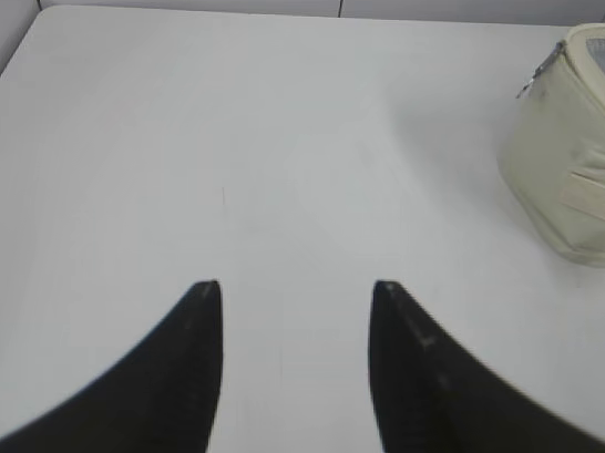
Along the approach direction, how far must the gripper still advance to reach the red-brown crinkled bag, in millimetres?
no red-brown crinkled bag in this image
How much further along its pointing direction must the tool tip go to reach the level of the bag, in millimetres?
224
